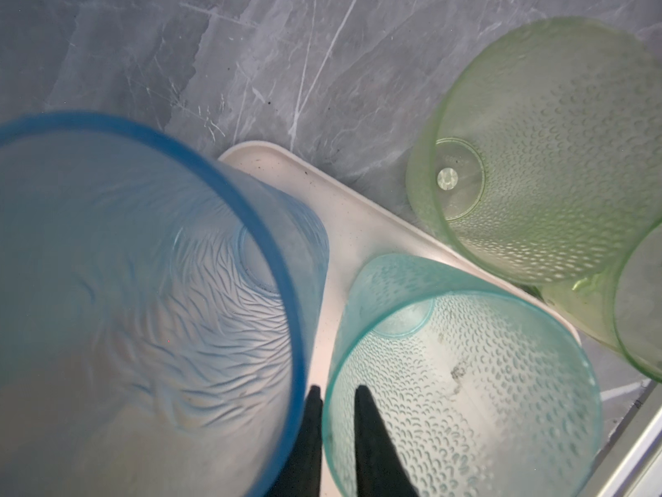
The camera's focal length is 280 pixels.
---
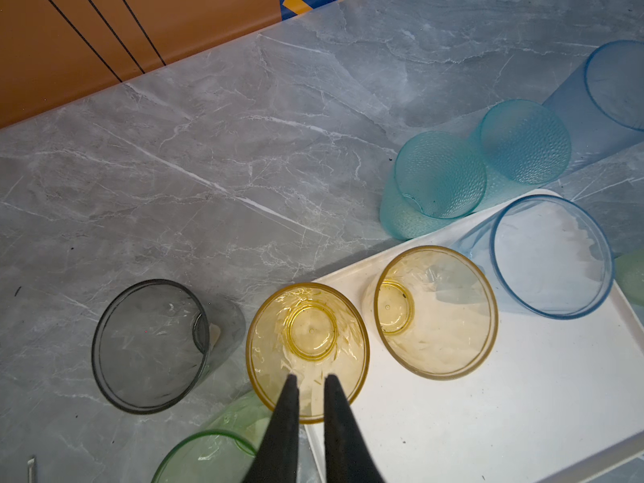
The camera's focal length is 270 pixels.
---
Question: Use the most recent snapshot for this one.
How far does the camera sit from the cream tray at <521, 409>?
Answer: Around 0.305 m.

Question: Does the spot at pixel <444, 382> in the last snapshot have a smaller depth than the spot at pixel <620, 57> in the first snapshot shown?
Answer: No.

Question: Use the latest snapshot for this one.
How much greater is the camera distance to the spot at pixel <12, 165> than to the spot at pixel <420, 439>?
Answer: Around 0.066 m.

